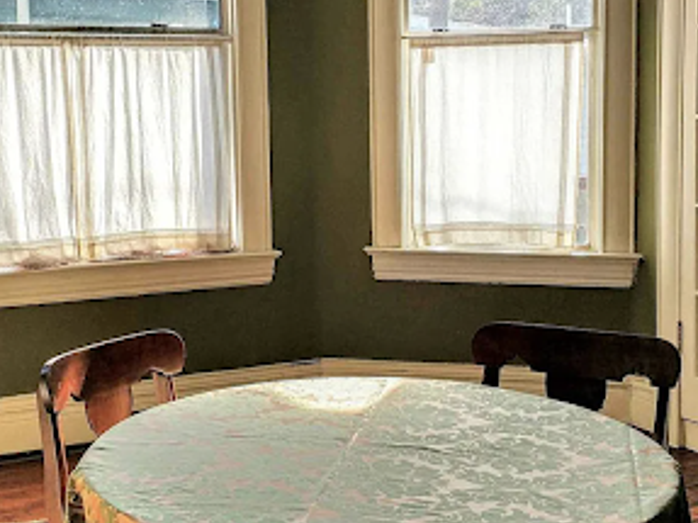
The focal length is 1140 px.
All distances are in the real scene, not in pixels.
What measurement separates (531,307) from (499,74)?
3.15 ft

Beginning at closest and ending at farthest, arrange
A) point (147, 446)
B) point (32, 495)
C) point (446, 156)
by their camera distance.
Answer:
point (147, 446), point (32, 495), point (446, 156)

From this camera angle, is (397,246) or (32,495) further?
(397,246)

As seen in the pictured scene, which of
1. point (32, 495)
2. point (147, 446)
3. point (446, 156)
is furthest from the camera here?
point (446, 156)

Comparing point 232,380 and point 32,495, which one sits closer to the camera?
point 32,495

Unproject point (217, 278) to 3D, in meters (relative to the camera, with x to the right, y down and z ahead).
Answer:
(-0.53, 0.07, 4.64)

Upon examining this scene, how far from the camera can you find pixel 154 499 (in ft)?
6.11

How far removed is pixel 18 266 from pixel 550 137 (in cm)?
213

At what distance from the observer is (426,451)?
2.12 meters

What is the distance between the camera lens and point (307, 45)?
473cm

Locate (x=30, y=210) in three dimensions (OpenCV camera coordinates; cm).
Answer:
(-119, -19, 425)

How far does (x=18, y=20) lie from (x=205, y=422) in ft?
7.94

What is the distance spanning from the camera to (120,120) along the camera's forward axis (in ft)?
14.3

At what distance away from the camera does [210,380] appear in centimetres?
469

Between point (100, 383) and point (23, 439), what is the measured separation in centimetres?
204

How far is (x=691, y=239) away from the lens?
4.36 m

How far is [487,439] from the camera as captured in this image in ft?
7.19

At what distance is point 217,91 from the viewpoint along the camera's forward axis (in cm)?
455

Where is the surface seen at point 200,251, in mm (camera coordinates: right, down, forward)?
(-601, -41, 4611)

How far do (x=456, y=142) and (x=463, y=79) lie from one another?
260 millimetres

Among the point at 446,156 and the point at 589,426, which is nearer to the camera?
the point at 589,426

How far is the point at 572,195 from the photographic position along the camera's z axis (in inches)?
180

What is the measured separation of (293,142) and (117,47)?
2.78ft
